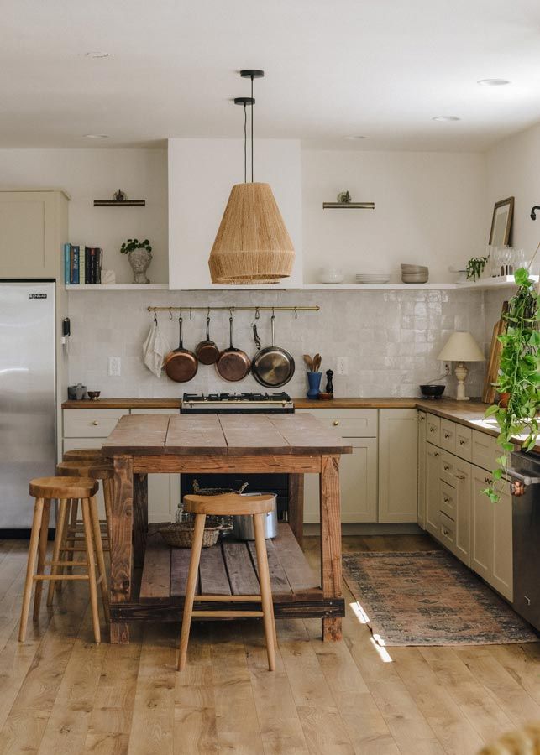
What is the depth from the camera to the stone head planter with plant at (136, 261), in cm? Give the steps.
Opposite edges: (136, 238), (136, 284)
Real span across the view ≈ 33.3 cm
Apparent span = 284 - 238 = 46 px
Focal length ≈ 870 px
Distance from the camera = focal length × real span / apparent span = 870 × 33.3 / 46 = 629.8 cm
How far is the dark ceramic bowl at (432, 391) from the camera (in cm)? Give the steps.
Opposite edges: (419, 387), (445, 387)
Real span across the view ≈ 19.3 cm
Apparent span = 445 - 419 = 26 px
Distance from the camera = focal length × real span / apparent span = 870 × 19.3 / 26 = 645.8 cm
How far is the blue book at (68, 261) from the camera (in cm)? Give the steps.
Opposite edges: (67, 243), (67, 284)
Real span across the view ≈ 29.7 cm
Apparent span = 284 - 243 = 41 px
Distance from the camera = focal length × real span / apparent span = 870 × 29.7 / 41 = 630.2 cm
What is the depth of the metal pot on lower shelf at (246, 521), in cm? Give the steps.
Opposite edges: (253, 493), (253, 541)
Real span across the view ≈ 26.0 cm
Apparent span = 541 - 493 = 48 px
Distance from the camera = focal length × real span / apparent span = 870 × 26.0 / 48 = 471.2 cm
